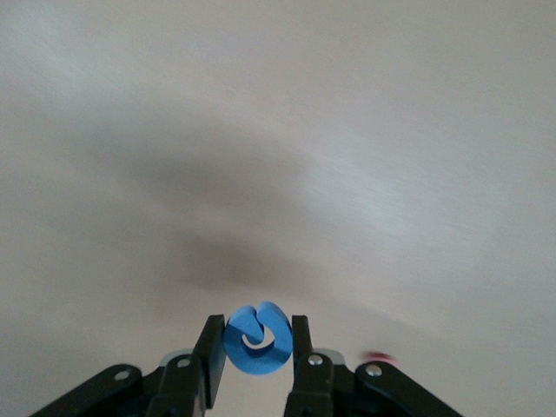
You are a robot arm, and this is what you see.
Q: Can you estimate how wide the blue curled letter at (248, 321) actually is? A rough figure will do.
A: About 3 centimeters
